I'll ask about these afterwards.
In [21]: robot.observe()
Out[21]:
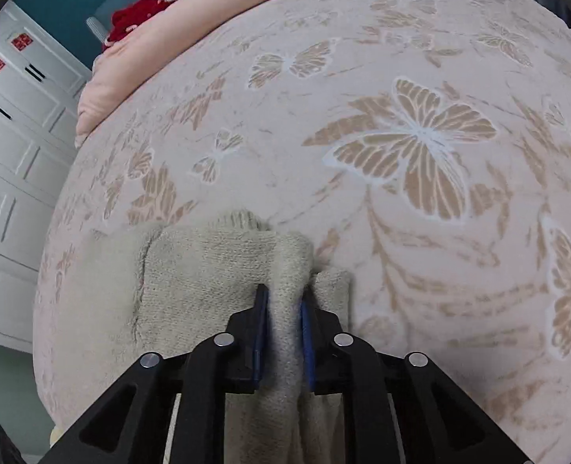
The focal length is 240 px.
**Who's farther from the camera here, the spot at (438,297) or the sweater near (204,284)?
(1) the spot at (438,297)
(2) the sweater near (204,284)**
(2) the sweater near (204,284)

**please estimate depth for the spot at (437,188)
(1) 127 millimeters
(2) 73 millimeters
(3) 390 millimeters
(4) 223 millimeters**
(1) 127 millimeters

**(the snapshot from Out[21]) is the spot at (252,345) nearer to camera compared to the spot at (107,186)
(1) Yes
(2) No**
(1) Yes

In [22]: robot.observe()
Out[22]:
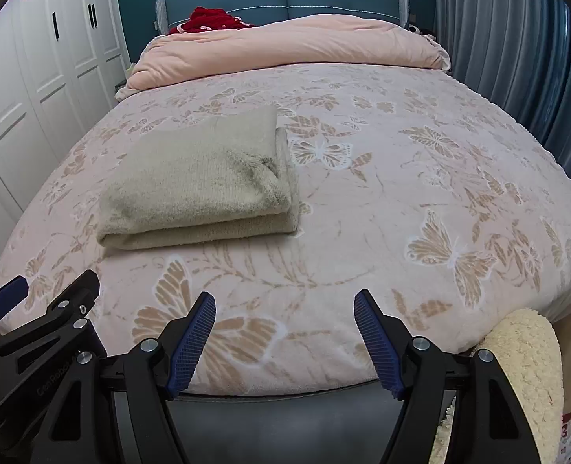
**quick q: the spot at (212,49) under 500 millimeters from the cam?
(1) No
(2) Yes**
(1) No

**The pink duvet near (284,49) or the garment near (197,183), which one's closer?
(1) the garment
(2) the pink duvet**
(1) the garment

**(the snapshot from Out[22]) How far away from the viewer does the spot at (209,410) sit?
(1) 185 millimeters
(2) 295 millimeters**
(1) 185 millimeters

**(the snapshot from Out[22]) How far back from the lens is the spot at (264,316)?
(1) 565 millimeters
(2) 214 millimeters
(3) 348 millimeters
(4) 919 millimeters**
(2) 214 millimeters

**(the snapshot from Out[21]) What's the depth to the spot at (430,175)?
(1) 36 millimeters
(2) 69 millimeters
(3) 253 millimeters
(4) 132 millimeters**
(4) 132 millimeters

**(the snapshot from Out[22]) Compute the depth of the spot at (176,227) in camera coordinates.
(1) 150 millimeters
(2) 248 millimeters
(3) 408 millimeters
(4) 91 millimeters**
(2) 248 millimeters

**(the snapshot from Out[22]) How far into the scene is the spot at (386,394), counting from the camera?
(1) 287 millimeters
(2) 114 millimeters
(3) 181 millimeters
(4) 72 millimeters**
(3) 181 millimeters

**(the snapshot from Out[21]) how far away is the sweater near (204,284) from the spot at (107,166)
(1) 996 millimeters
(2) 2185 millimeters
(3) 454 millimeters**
(3) 454 millimeters

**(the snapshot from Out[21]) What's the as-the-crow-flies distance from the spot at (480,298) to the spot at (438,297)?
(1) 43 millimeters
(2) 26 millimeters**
(2) 26 millimeters

